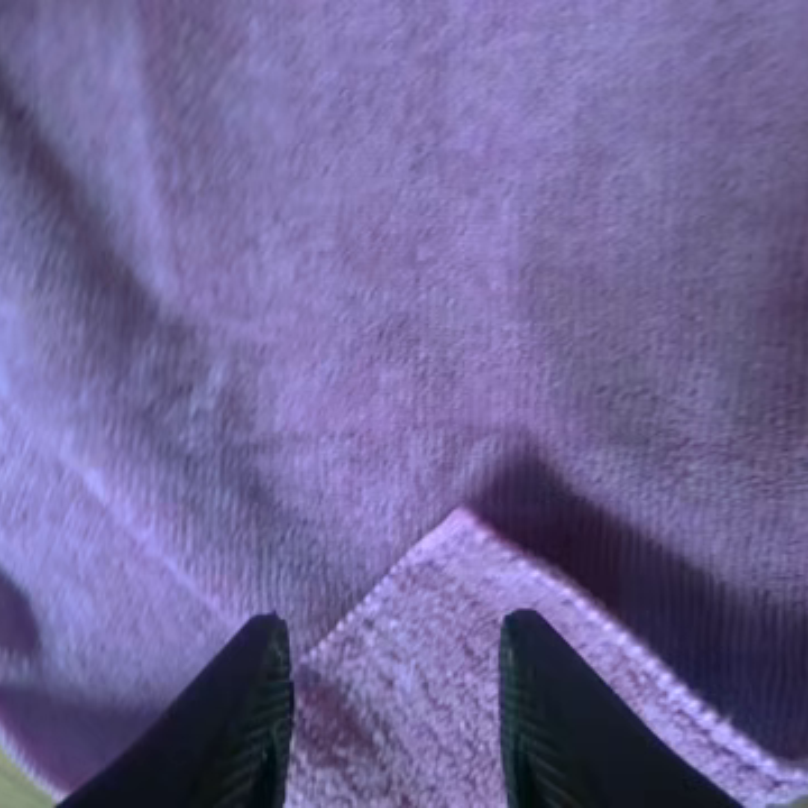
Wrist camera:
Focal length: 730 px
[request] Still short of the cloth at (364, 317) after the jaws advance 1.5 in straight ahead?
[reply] Yes.
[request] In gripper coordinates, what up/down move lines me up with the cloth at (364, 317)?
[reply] Up: 1.0 in.
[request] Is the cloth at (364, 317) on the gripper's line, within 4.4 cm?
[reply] Yes.
